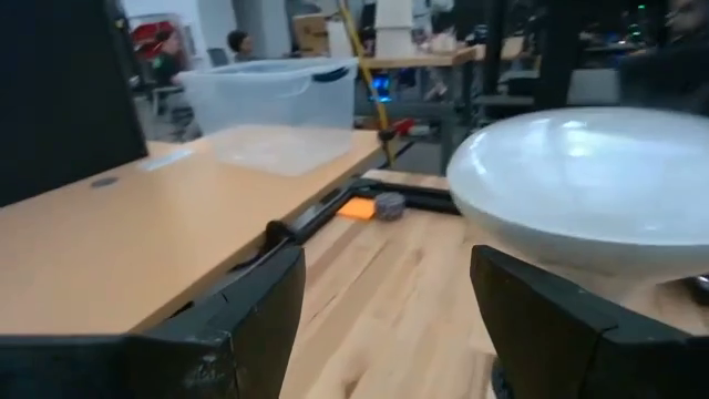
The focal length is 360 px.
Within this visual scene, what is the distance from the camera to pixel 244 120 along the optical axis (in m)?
0.99

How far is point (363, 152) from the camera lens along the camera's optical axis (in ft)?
3.70

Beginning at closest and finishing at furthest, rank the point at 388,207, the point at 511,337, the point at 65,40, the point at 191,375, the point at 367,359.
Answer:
1. the point at 191,375
2. the point at 511,337
3. the point at 367,359
4. the point at 388,207
5. the point at 65,40

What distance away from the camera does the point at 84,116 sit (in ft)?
3.47

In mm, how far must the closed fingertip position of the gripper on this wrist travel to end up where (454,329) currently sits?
409

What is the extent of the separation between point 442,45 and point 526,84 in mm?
1720

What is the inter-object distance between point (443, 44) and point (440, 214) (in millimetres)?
2254

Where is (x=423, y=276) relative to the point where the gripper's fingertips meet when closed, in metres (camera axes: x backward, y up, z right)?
(-0.464, -0.099, 0.096)

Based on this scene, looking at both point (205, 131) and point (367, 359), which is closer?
point (367, 359)

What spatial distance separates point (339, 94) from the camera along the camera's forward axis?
3.234 feet

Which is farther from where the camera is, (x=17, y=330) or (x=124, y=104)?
(x=124, y=104)

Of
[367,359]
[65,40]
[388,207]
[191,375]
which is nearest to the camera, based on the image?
[191,375]

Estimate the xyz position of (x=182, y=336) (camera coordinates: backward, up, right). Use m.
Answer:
(-0.057, -0.022, -0.028)

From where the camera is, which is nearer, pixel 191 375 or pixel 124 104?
pixel 191 375

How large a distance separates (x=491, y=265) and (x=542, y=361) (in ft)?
0.09

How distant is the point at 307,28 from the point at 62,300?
2607 millimetres

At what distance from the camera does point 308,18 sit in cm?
269.0

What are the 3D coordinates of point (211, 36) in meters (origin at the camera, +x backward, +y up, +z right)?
(-5.344, 2.506, -2.197)

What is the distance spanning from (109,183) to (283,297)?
118.7 centimetres

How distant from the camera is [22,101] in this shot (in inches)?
36.69

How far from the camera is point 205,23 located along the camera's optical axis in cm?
523.5

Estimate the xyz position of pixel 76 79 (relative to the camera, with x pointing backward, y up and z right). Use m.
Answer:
(-1.015, 0.354, -0.803)

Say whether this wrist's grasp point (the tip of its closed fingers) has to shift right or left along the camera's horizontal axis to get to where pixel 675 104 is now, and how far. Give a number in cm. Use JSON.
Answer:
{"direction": "right", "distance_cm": 15.2}

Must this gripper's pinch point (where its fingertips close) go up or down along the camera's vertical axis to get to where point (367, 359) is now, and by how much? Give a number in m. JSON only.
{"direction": "down", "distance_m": 0.173}

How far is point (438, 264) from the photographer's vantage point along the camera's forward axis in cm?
60.2

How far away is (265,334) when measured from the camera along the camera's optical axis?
0.250 ft

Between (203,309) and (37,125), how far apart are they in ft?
4.12
